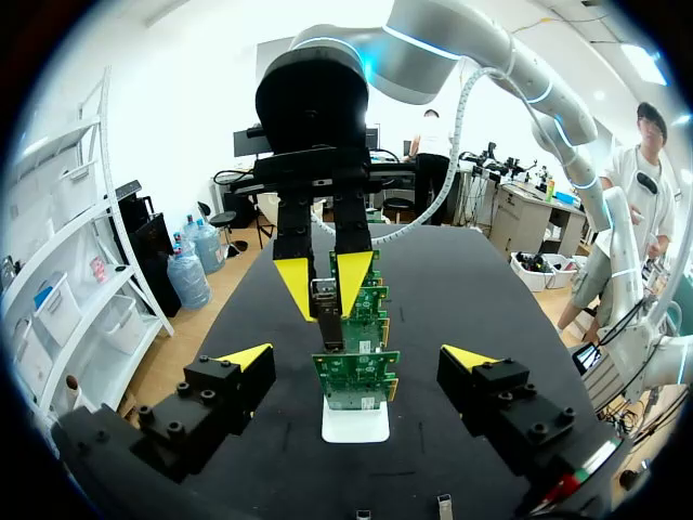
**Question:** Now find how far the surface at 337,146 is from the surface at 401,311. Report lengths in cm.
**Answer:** 32.4 cm

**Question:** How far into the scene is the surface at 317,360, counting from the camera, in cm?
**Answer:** 16.1 cm

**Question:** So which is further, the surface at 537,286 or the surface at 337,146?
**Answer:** the surface at 537,286

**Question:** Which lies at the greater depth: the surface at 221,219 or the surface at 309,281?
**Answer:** the surface at 221,219

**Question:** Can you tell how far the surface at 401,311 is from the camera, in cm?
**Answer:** 40.5 cm

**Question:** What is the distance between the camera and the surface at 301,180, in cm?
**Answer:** 14.9 cm

